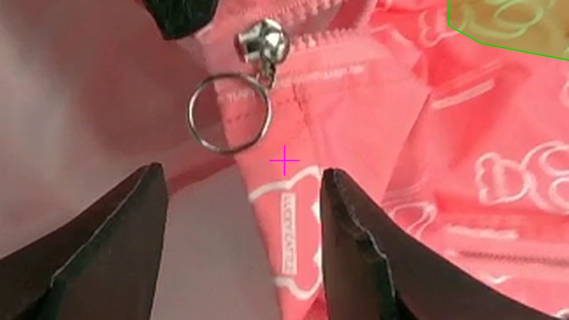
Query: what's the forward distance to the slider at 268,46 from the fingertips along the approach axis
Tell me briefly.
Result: 3 cm forward.
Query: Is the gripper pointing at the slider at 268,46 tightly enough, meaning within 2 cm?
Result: yes
